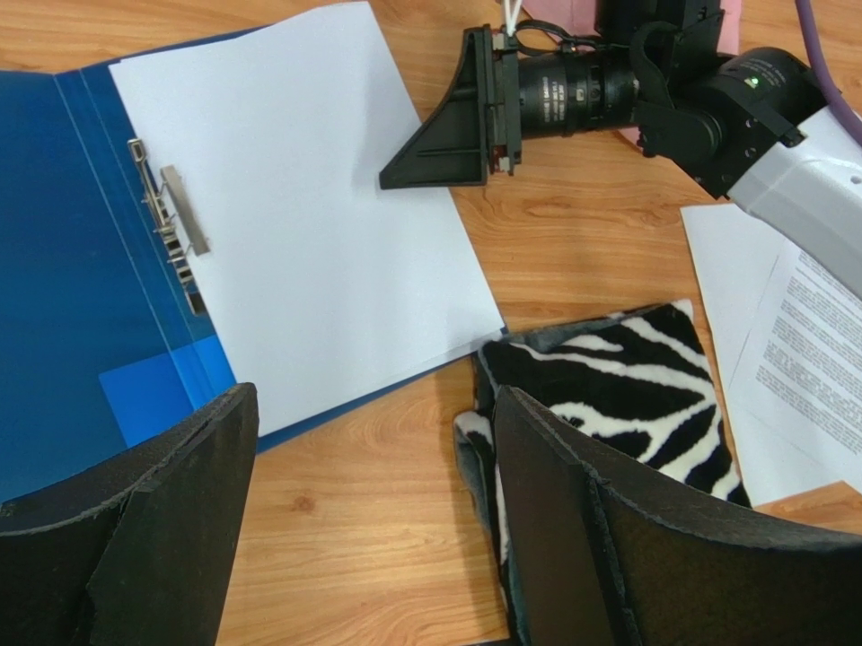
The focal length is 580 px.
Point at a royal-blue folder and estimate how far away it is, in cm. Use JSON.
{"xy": [9, 348], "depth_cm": 38.9}
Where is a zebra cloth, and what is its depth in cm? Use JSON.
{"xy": [611, 369], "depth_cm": 47.2}
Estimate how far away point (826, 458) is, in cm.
58.3
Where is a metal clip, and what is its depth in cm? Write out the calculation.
Pixel: (177, 258)
Edges: (131, 140), (198, 315)
Apparent size = sqrt((198 - 131)**2 + (315 - 140)**2) = 187 px
Real size ~ 14.0 cm
Depth = focal length * real size / apparent size = 580 * 14.0 / 187 = 43.4 cm
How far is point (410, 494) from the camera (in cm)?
45.3
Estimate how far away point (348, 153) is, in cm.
48.2
